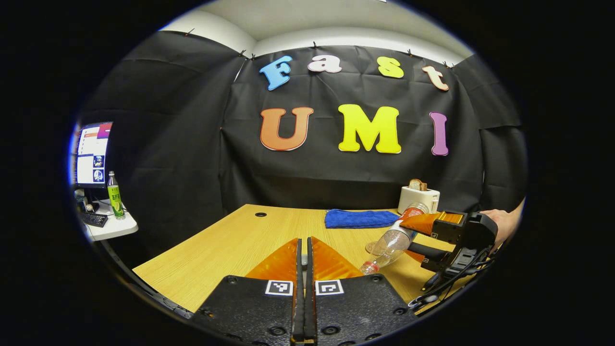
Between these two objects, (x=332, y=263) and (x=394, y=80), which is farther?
(x=394, y=80)

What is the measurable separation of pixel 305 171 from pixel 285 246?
2.133 ft

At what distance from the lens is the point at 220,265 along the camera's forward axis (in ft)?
0.827

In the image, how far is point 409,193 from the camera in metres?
0.591

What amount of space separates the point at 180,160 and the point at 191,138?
155 mm

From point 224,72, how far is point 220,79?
0.288 feet

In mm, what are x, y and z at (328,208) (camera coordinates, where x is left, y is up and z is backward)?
(-117, -190, -763)

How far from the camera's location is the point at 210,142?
0.769 m

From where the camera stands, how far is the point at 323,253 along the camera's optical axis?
114 millimetres

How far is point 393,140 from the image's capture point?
27.23 inches

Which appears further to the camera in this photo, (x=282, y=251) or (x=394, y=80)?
(x=394, y=80)

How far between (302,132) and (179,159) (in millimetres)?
680

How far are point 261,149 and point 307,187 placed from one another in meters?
0.347

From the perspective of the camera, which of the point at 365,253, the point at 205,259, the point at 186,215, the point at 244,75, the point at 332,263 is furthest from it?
the point at 244,75

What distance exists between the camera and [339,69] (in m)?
0.751

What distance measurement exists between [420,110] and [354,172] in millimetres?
628

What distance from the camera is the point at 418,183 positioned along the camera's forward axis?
0.576 metres

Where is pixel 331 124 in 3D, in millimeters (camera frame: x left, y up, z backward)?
(-135, 306, -758)

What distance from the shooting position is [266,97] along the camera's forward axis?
2.735 feet

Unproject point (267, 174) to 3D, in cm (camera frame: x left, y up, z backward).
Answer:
(20.3, 0.9, -79.8)

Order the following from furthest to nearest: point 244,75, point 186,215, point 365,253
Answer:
point 244,75 > point 186,215 > point 365,253

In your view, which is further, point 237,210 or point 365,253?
point 237,210

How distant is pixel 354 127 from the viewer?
0.732 m
